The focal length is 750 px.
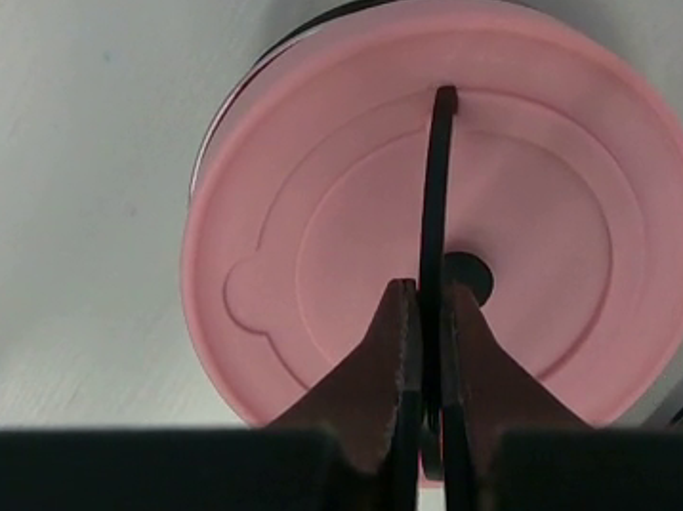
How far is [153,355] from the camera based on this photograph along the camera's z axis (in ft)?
0.985

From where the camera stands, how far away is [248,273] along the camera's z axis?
6.28 inches

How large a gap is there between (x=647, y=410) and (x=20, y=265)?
0.239m

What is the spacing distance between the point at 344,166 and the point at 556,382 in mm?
78

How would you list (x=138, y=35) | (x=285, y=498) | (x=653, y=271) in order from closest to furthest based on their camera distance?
(x=285, y=498) < (x=653, y=271) < (x=138, y=35)

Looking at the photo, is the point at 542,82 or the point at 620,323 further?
the point at 620,323

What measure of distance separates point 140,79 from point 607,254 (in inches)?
6.46

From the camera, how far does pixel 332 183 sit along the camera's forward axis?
15.3cm

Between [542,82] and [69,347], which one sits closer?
[542,82]

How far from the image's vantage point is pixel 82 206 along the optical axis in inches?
10.95

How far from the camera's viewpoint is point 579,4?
21.4cm

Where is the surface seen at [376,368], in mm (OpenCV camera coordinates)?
(5, 14, 98)

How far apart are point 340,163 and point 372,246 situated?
0.021m

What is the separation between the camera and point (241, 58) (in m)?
0.243

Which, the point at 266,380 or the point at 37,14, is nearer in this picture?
the point at 266,380

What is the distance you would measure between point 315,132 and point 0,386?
23.0 cm

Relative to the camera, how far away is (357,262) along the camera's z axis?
0.535ft

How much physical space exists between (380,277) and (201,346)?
0.040 m

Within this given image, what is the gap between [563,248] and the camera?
16.6 centimetres

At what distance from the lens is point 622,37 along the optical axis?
21.5cm

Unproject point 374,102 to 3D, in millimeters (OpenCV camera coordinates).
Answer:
(7, -30, 146)

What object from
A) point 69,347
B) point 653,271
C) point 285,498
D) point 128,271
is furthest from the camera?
point 69,347

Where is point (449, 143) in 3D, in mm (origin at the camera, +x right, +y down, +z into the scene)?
(20, -21, 139)
